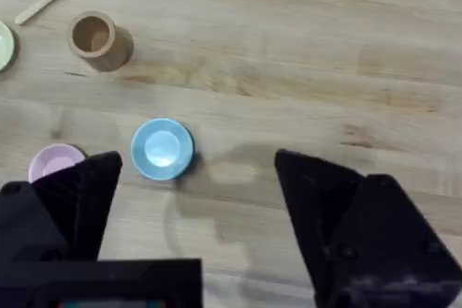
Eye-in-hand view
Question: What depth does the camera see the blue plate seen at 163,147 at, in centimetres?
Answer: 43.2

Question: What depth does the camera see the round pink plate seen at 58,156 at, in centimetres?
Answer: 43.8

Question: What depth does the camera see the wooden cup at, in centimetres?
Answer: 43.0

Question: What's the as-the-crow-flies distance from the round pink plate seen at 58,156 to the blue plate seen at 163,147, in centimetres?
Answer: 13.6

